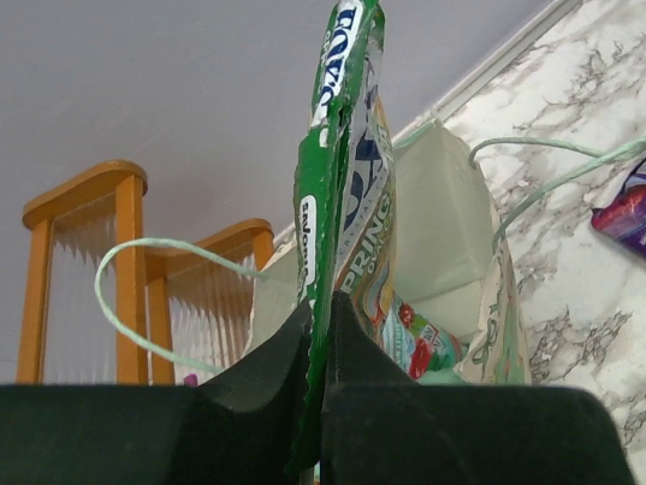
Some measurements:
(1) From pixel [584, 352], how far is pixel [94, 242]? (Unit: cm)
Solution: Roughly 46.8 cm.
(2) Tell me the distance from the viewpoint to pixel [584, 352]. (Unit: cm)
Solution: Roughly 44.9 cm.
(3) is pixel [132, 99] behind pixel [378, 147] depth-wise
True or false?
Solution: True.
(4) Pixel [94, 242] or pixel [330, 193]: which one is farther away from the camera?
Solution: Pixel [94, 242].
(5) Tell me the distance from the viewpoint to pixel [608, 187]. (Unit: cm)
Solution: Roughly 50.5 cm.
